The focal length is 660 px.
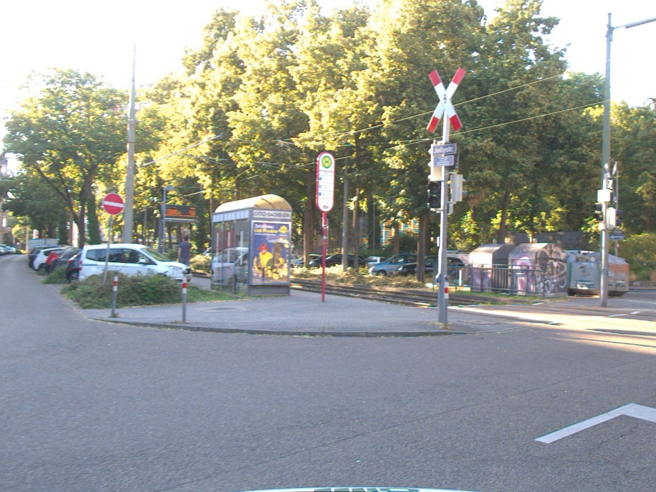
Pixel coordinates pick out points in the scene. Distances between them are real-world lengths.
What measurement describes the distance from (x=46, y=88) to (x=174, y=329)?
3226 cm

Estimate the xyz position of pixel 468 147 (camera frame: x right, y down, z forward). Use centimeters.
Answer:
(557, -371, 2612)

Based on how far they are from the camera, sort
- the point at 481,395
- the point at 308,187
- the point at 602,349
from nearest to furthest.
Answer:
the point at 481,395 < the point at 602,349 < the point at 308,187

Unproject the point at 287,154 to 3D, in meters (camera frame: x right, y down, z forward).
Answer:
(-2.21, -4.75, 36.08)

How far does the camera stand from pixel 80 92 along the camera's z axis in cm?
3777

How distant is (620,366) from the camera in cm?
867

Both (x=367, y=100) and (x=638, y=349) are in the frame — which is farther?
(x=367, y=100)

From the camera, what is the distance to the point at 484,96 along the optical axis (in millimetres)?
28334

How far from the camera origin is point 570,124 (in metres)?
29.7

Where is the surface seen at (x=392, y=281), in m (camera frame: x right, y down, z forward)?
(2.92, 1.56, 30.07)

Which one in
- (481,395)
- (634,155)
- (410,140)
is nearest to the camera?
(481,395)

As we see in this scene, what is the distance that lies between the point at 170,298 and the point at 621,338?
454 inches

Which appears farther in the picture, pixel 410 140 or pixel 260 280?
pixel 410 140

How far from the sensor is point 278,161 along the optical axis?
36823 millimetres

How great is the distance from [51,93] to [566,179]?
30343mm

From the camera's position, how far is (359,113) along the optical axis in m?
28.1

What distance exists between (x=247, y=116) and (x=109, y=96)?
9.15 m

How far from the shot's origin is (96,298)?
17.6 metres

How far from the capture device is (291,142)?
34.8 meters

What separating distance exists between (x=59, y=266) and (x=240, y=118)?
12.9 meters

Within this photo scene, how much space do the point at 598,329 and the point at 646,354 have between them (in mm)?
3497

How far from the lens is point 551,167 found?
1182 inches

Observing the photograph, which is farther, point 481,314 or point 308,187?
point 308,187
